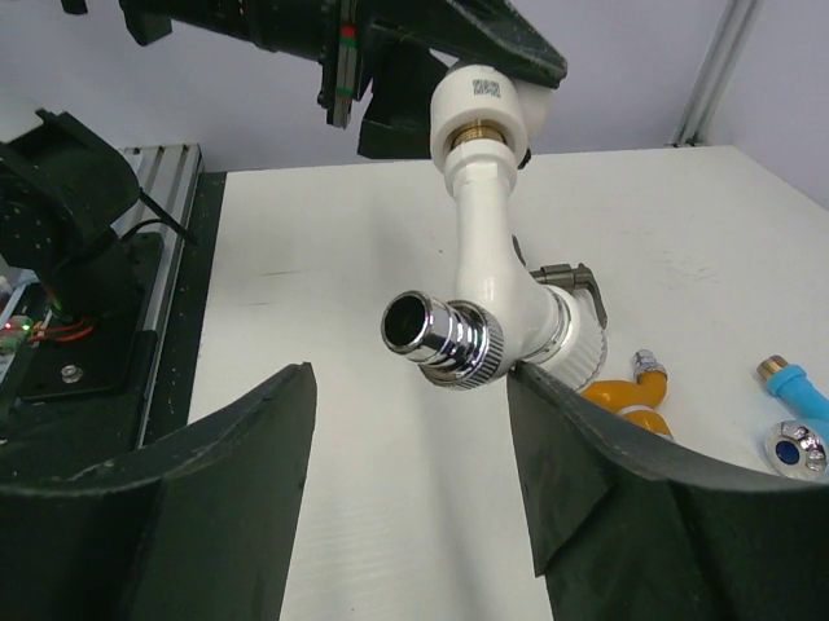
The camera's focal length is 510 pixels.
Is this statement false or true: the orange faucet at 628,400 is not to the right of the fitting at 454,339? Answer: False
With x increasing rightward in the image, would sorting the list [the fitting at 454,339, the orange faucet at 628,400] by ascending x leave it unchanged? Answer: Yes
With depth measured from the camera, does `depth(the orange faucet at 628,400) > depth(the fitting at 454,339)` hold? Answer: Yes
